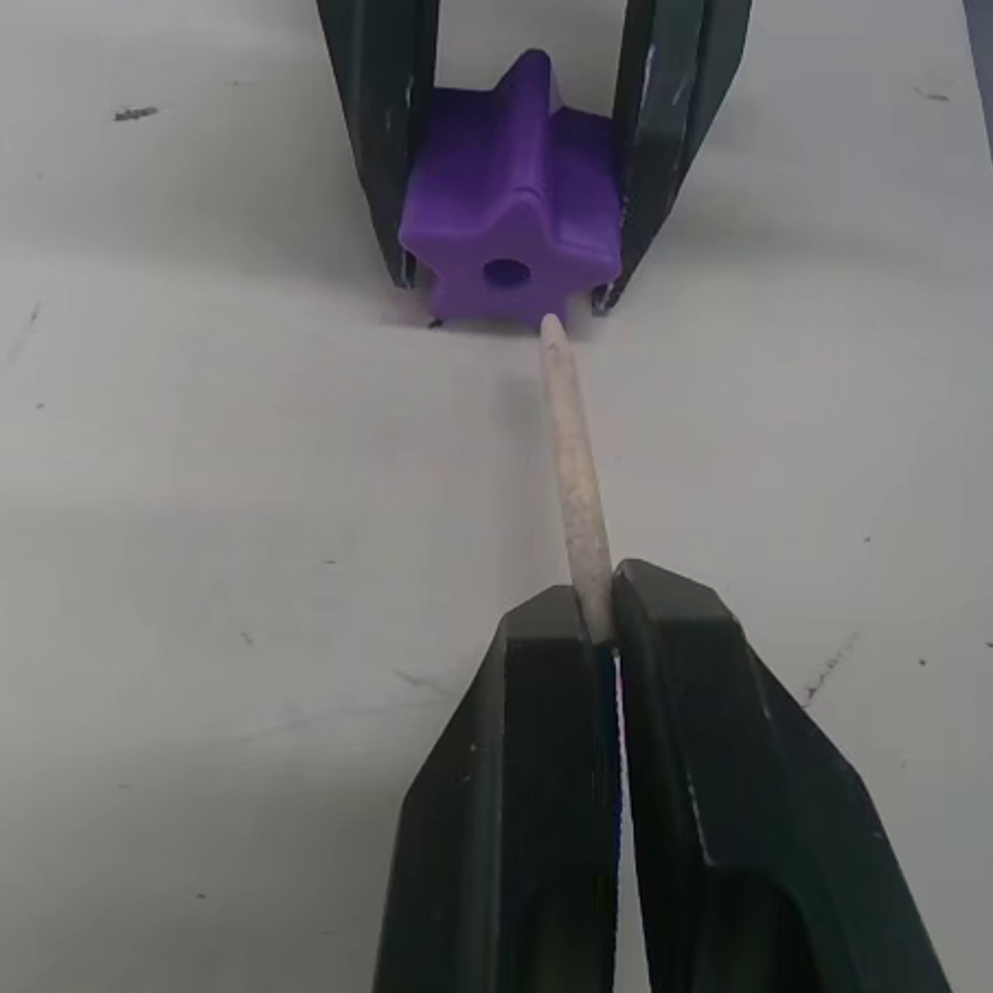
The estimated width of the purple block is 0.030 meters.
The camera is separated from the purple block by 0.116 meters.
